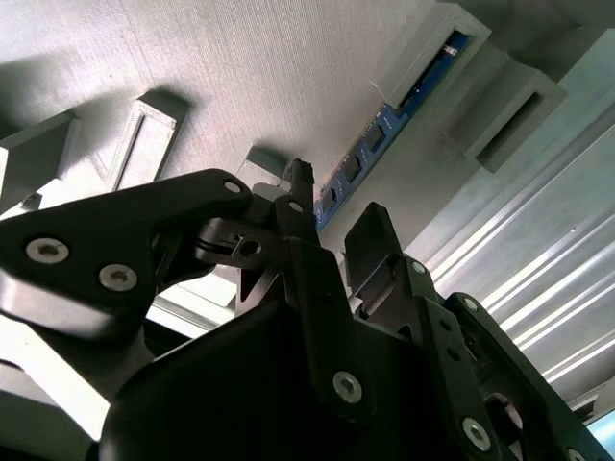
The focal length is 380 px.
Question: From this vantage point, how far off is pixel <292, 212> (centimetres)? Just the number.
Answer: 11.4

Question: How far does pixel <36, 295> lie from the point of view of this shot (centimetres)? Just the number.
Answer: 6.1

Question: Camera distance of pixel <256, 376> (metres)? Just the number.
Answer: 0.067

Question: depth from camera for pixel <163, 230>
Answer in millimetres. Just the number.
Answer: 87

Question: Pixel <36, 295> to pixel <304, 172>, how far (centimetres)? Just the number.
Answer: 9.8

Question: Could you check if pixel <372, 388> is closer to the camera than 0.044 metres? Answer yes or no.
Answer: No.

